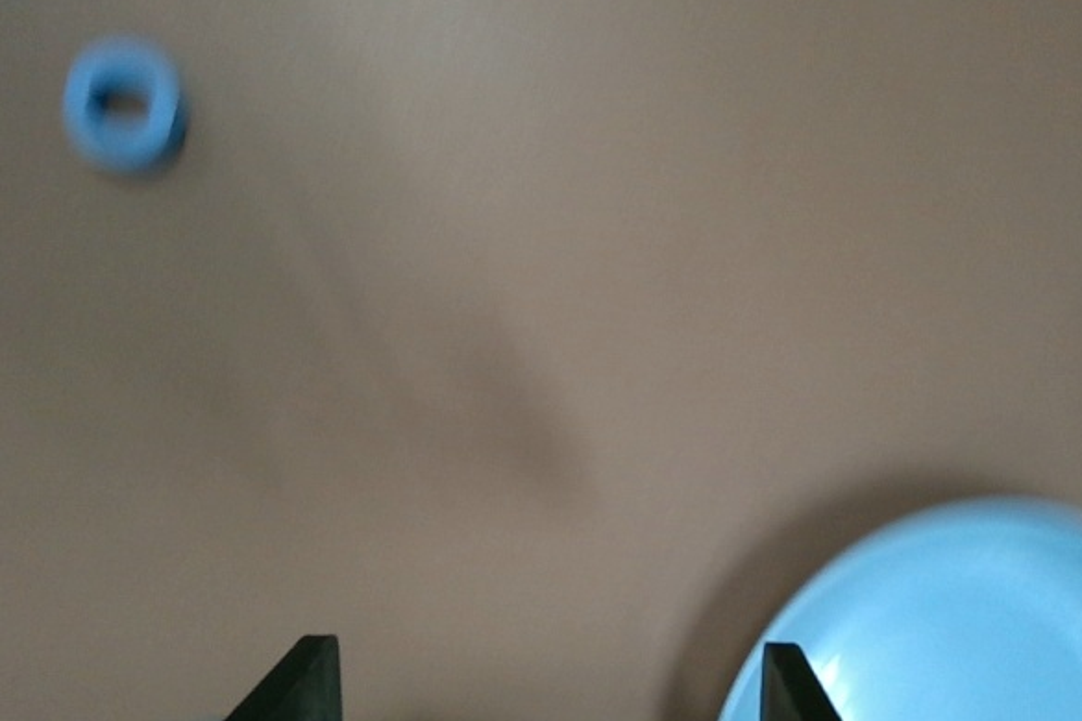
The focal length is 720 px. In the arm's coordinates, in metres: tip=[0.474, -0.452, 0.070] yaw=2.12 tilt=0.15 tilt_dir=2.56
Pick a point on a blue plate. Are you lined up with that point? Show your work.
Blue plate: pixel (1005, 633)
Going straight down, the gripper lands at: (537, 588)
Gap right in the picture ≈ 0.172 m
Gap up in the picture ≈ -0.028 m
Picture right, in the arm's axes = (cos(yaw), sin(yaw)) = (cos(2.12), sin(2.12)) = (-0.522, 0.853)
Picture up, in the arm's axes = (-sin(yaw), cos(yaw)) = (-0.853, -0.522)
Move = gap right × picture right + gap up × picture up = 0.172 × (-0.522, 0.853) + (-0.028) × (-0.853, -0.522) = (-0.066, 0.161) m
Goal = tip + move = (0.474, -0.452) + (-0.066, 0.161) = (0.408, -0.291) m
Length of the move = √((-0.066)² + 0.161²) = 0.174 m
Lined up (within 0.02 m)? 0.174 ≥ 0.02, so no
